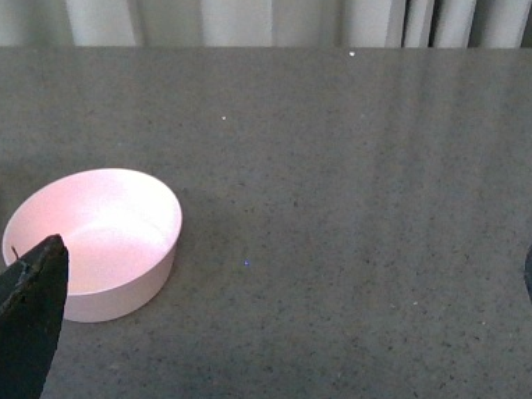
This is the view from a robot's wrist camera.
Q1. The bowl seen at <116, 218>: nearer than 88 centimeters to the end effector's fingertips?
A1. Yes.

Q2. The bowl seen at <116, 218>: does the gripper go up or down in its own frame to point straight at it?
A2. Down.

